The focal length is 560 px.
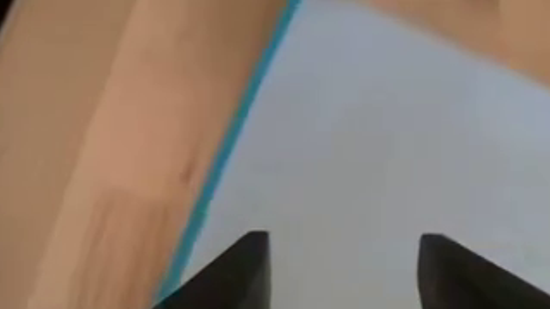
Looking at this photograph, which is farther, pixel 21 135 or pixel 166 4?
pixel 166 4

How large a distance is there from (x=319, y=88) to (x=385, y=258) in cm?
8.3

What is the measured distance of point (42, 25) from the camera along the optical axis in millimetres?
248

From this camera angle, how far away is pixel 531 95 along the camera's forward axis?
0.29 m

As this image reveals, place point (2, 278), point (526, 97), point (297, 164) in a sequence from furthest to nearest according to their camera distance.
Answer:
point (526, 97), point (297, 164), point (2, 278)

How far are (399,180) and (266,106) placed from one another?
0.07 m

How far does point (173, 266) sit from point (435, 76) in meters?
0.16

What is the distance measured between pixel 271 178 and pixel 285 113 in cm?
3.2

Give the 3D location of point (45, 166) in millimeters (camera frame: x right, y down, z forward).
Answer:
(-91, 5, 227)

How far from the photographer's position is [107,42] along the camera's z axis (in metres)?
0.25

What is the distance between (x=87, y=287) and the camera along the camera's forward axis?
213 mm

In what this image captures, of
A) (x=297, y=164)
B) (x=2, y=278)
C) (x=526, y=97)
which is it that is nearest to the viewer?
(x=2, y=278)

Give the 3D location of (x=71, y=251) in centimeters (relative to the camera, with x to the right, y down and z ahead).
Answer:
(-7.7, 3.7, 21.7)

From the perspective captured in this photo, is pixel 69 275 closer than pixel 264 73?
Yes

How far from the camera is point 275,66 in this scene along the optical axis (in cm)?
26.3

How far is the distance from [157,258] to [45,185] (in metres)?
0.05

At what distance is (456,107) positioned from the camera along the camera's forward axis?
274 millimetres

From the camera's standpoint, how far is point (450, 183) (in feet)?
0.85

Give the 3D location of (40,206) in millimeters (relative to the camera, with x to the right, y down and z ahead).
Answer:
(-90, 20, 221)

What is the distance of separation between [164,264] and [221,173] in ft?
0.15

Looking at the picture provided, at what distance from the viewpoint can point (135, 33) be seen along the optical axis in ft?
0.84

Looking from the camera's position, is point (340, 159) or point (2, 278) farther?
point (340, 159)

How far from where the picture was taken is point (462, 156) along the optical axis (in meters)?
0.27
